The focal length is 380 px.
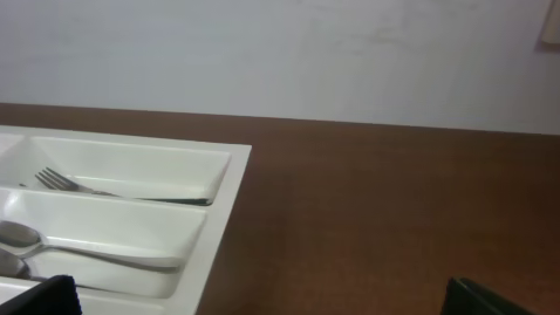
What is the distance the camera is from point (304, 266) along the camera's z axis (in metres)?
0.341

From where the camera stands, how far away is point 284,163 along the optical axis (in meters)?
0.499

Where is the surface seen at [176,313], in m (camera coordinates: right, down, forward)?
(-0.066, 0.098, 0.236)

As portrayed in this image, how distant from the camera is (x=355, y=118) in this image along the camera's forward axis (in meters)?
0.628

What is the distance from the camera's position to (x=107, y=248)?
34.2 cm

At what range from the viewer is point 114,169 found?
0.430 metres

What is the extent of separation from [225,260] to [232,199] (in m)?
0.055

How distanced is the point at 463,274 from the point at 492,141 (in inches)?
12.57

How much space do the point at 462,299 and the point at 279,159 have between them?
419mm

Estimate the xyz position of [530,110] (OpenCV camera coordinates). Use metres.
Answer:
(0.386, -0.073, 0.608)

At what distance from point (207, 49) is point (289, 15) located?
135 mm

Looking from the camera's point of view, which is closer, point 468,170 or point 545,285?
point 545,285

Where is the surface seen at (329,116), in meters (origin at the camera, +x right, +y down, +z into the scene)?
(0.080, -0.067, 0.627)

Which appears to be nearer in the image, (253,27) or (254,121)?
(253,27)

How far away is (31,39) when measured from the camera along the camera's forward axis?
58.4cm

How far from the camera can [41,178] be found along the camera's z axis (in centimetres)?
41.5

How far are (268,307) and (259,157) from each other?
241 mm

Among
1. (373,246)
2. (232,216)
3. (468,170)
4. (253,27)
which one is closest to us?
(373,246)

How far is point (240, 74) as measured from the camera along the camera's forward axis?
60.0cm

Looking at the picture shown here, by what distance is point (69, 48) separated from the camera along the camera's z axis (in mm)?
589

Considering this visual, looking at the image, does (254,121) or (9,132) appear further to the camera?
(254,121)

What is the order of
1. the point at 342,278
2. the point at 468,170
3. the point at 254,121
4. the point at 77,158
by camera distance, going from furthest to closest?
the point at 254,121 > the point at 468,170 > the point at 77,158 > the point at 342,278

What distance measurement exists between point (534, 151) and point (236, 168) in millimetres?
446
